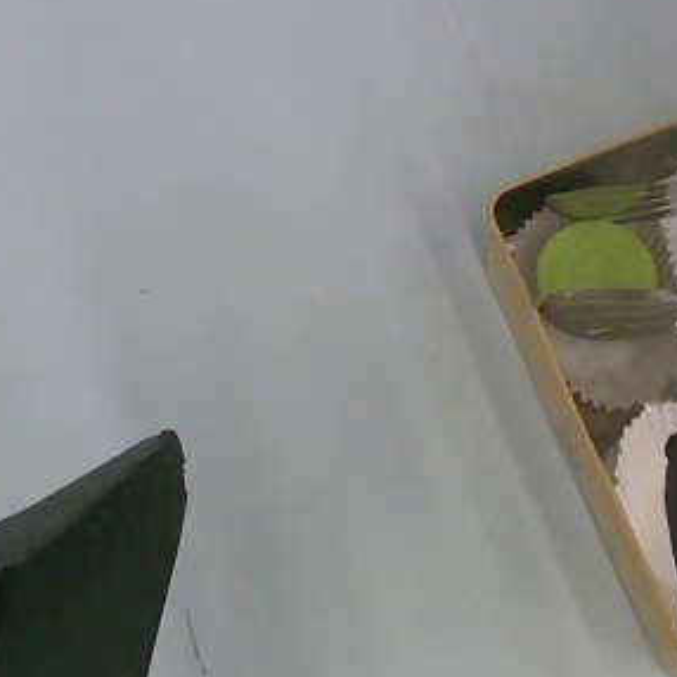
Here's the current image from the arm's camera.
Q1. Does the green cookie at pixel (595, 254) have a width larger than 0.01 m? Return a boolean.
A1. True

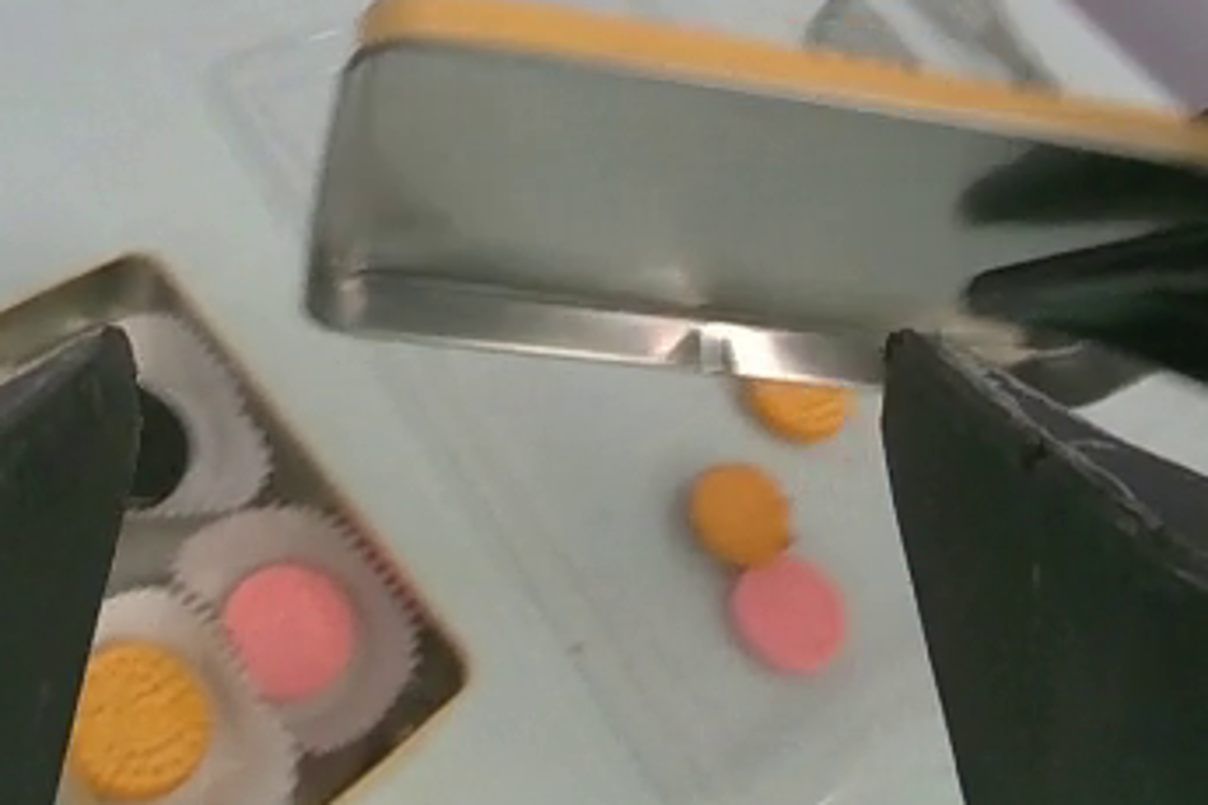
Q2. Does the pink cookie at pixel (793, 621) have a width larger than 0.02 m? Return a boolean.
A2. True

